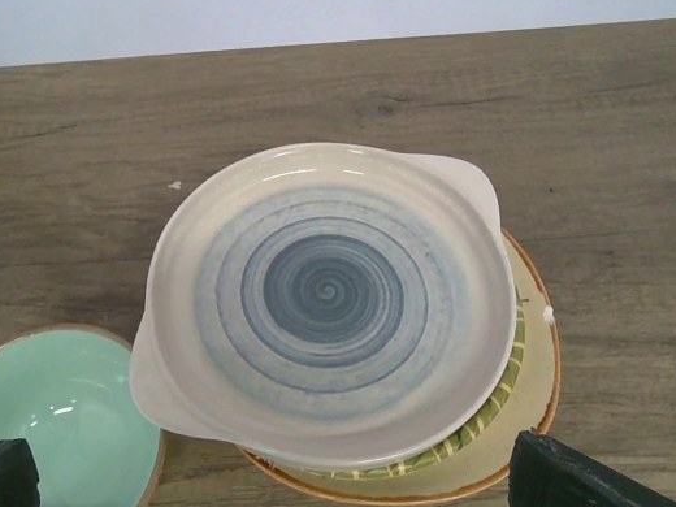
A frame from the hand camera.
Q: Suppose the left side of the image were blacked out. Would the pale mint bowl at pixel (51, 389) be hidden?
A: Yes
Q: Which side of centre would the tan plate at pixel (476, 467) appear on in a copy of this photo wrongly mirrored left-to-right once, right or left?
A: Left
